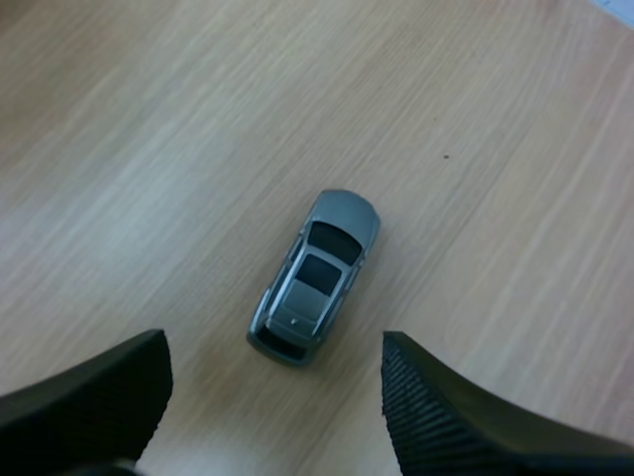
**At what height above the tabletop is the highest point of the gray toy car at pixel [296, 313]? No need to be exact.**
2 centimetres.

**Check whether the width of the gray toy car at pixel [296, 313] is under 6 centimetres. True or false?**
True.

